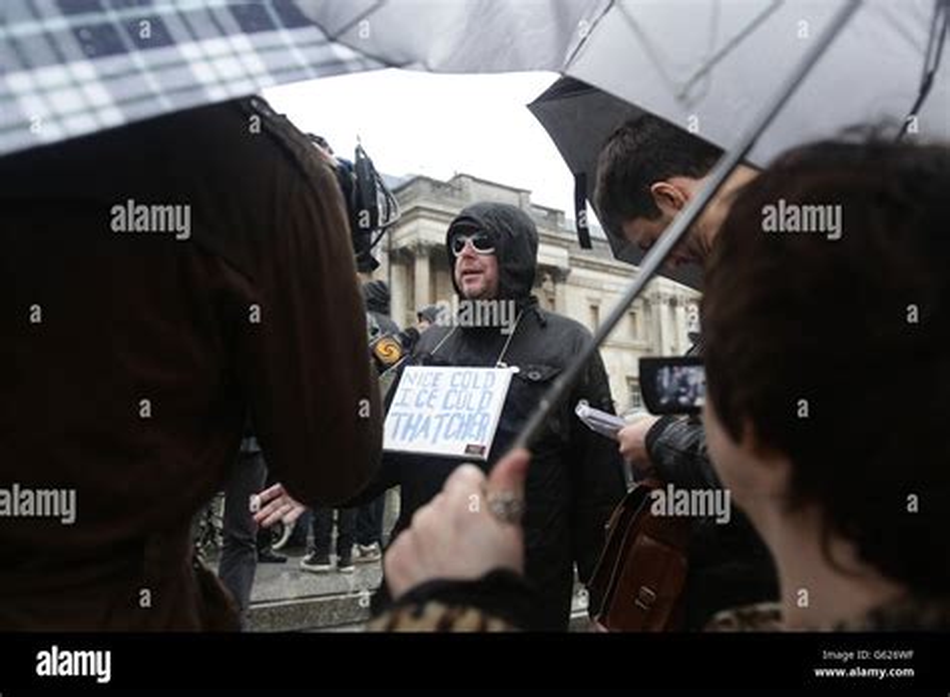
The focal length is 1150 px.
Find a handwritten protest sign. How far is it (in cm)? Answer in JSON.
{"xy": [445, 411], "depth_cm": 319.7}
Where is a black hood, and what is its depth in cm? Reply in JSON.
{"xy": [506, 245], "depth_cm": 346.3}
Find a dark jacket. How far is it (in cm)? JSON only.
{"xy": [562, 445], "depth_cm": 316.2}
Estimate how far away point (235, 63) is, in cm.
196.0
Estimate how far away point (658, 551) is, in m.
2.52
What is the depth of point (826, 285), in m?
1.82
